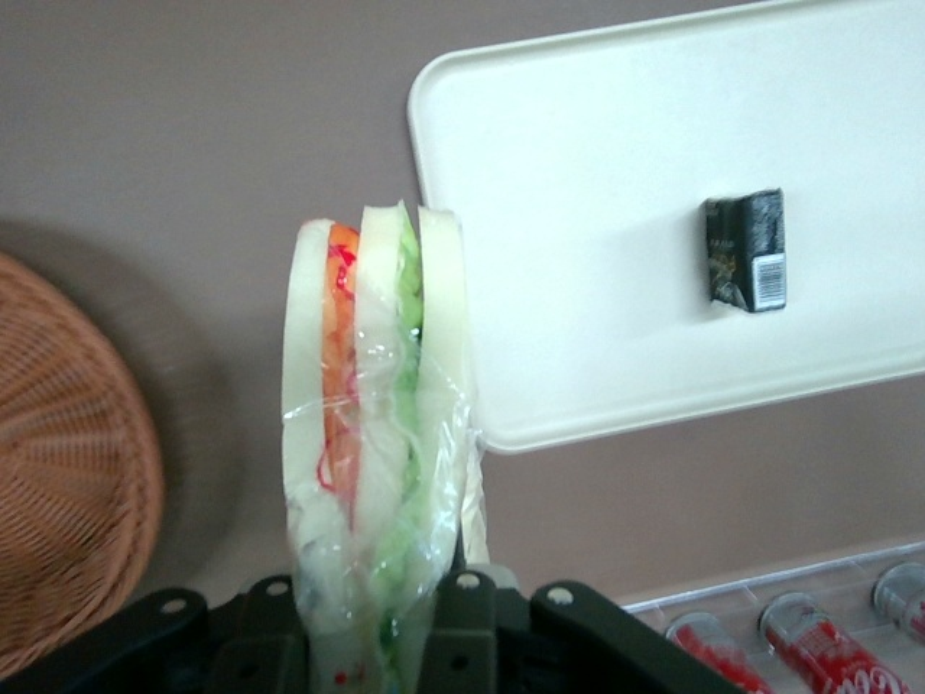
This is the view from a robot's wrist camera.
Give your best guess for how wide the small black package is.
4.7 cm.
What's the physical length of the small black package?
7.2 cm.
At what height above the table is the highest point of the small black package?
5.0 cm.
